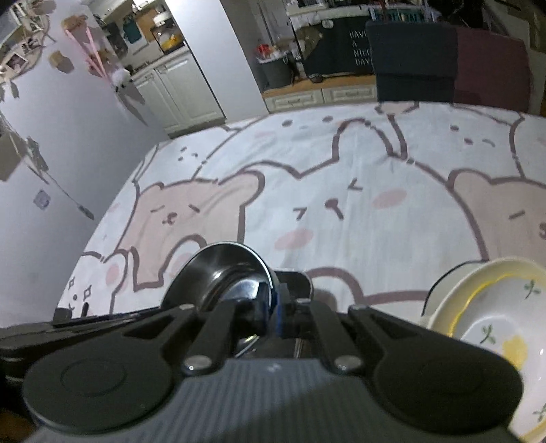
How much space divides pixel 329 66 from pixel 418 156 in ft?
5.903

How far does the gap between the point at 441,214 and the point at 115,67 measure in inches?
48.14

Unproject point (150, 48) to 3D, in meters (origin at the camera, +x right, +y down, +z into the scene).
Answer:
(-1.348, -2.008, 2.002)

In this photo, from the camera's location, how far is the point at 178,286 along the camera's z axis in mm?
193

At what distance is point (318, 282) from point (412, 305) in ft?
0.356

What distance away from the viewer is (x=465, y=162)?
30.2 centimetres

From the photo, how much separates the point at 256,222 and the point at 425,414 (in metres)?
0.339

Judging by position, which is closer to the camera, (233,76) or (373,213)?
(373,213)

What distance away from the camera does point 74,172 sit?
2.295ft

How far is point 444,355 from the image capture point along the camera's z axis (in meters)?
0.052

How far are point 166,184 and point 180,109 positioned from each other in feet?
7.158

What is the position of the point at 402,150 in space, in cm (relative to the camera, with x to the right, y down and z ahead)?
(20.8, -13.2, 35.9)

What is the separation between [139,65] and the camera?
2.201 meters

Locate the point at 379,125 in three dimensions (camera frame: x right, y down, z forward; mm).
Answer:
(197, -198, 413)

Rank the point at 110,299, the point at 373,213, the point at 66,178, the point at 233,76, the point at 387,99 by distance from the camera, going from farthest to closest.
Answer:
the point at 233,76 > the point at 387,99 > the point at 66,178 > the point at 110,299 > the point at 373,213

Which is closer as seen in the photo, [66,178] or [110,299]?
[110,299]

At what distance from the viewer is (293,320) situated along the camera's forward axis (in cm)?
9.5

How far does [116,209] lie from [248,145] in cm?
36.8

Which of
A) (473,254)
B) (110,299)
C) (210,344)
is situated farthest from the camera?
(110,299)

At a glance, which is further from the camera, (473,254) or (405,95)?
(405,95)

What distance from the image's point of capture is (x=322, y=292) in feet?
0.888

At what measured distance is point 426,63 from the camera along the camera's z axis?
2.385ft

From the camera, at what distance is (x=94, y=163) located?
2.547 feet
